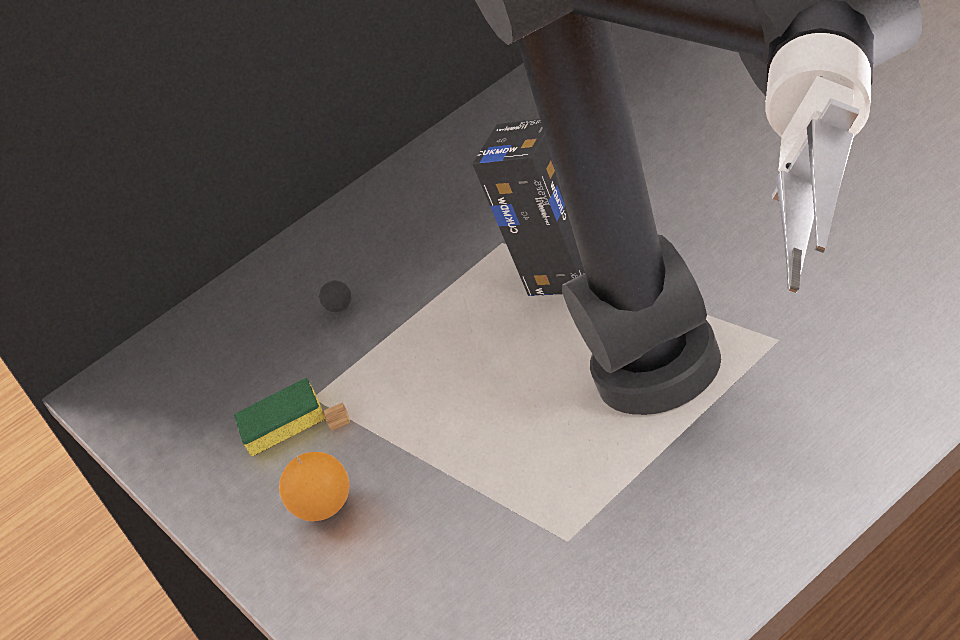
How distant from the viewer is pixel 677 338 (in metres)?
1.421

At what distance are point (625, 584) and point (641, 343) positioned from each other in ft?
0.791

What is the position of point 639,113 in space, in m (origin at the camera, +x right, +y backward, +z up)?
(0.206, -1.900, 0.267)

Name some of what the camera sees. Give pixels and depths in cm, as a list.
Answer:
- block (336,416): 158.6 cm
- box (529,206): 157.2 cm

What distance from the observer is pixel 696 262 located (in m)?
1.599

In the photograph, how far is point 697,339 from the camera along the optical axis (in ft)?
4.714

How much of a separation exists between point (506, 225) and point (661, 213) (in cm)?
20.7

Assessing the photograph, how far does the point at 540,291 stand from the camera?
1.650 meters

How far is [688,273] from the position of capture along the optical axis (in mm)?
1380

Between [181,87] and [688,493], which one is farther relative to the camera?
[181,87]

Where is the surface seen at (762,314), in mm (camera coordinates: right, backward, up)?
(286, -1489, 6)

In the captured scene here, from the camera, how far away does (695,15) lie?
1.069 meters

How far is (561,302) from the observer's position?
1.630 meters

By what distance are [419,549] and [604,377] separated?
246mm

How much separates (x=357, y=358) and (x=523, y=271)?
0.219 metres

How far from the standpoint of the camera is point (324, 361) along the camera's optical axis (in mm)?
1706

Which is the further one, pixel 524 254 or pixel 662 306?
pixel 524 254

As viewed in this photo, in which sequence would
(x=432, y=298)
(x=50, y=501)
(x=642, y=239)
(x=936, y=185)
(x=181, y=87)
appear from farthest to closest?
(x=50, y=501)
(x=181, y=87)
(x=432, y=298)
(x=936, y=185)
(x=642, y=239)
